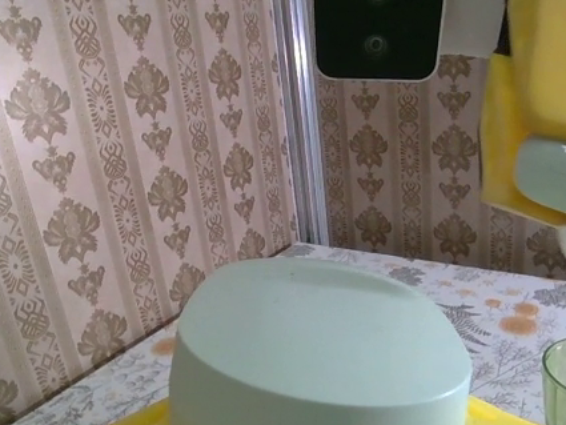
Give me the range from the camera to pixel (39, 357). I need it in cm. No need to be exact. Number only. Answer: 56
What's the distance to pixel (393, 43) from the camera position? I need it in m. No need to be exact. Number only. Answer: 0.17
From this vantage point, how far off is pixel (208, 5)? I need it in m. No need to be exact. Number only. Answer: 0.71
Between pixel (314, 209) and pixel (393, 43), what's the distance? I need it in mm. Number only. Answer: 743
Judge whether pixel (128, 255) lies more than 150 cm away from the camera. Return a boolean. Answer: False
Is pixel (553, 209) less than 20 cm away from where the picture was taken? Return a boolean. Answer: True
